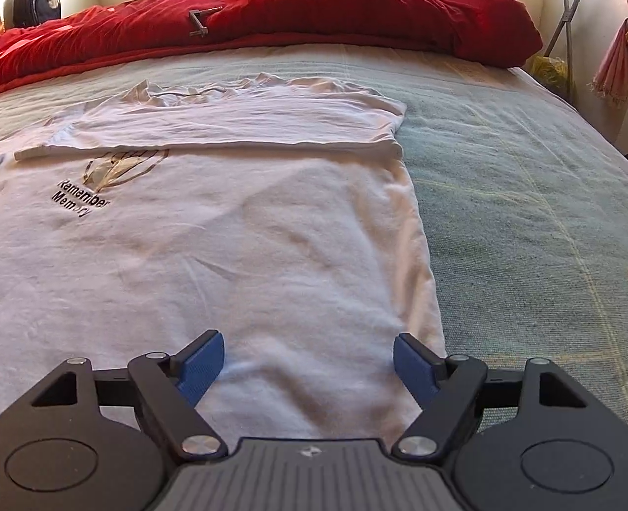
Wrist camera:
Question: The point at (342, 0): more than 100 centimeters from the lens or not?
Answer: No

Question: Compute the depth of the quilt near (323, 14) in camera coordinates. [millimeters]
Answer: 633 millimeters

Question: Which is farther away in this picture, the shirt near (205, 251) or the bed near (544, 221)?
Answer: The bed

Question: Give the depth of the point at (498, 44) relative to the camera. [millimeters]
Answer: 621 millimeters

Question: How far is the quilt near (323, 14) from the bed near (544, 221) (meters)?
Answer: 0.624 meters

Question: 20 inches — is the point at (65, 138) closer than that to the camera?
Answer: Yes

